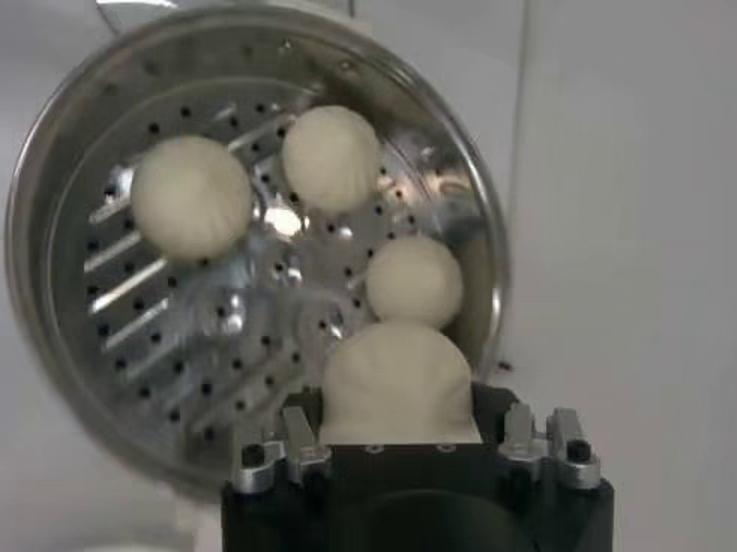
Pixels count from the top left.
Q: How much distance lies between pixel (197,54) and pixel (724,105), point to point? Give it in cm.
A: 84.3 cm.
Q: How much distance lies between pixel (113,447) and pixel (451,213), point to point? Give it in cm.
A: 27.7 cm.
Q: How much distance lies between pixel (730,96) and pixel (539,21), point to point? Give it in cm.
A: 37.8 cm.
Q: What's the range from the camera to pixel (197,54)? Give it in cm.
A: 32.4 cm.
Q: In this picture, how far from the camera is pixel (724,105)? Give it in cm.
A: 79.1 cm.
